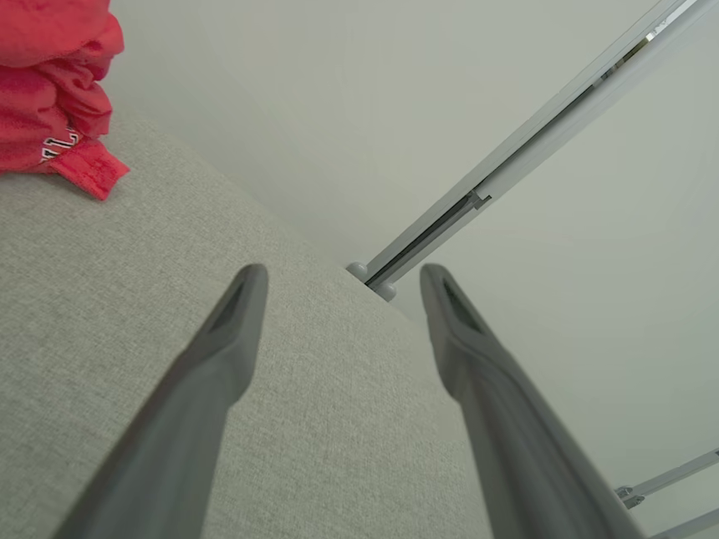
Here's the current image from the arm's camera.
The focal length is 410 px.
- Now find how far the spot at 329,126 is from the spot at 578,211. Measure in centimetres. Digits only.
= 48.9
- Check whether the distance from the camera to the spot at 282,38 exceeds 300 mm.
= Yes
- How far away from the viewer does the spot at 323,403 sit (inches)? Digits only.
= 11.3
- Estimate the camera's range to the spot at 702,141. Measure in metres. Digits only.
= 0.696
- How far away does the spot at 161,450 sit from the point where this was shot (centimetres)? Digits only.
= 6.2
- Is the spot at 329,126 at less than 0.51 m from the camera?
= No
